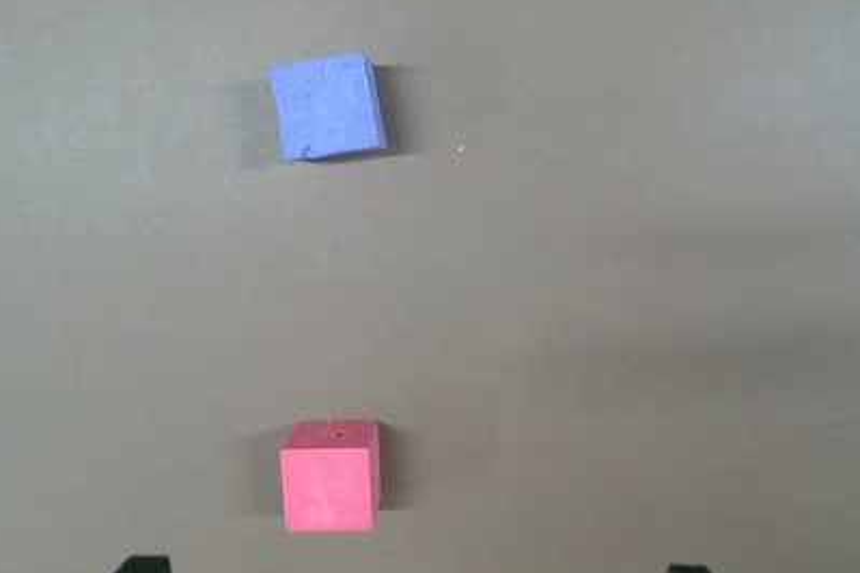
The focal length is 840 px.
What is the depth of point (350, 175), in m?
0.589
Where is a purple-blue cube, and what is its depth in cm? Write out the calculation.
Pixel: (324, 98)
Opposite edges: (278, 115), (378, 99)
Size in pixels = √((378 − 278)² + (115 − 99)²) = 101 px
Real size ≈ 6.3 cm
Distance = focal length × real size ÷ size in pixels = 840 × 6.3 ÷ 101 = 52.4 cm
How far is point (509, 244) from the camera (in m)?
0.598
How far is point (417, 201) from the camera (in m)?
0.592
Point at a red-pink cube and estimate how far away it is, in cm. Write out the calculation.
Pixel: (328, 459)
Opposite edges: (329, 421), (329, 530)
Size in pixels = 530 − 421 = 109 px
Real size ≈ 7.7 cm
Distance = focal length × real size ÷ size in pixels = 840 × 7.7 ÷ 109 = 59.3 cm
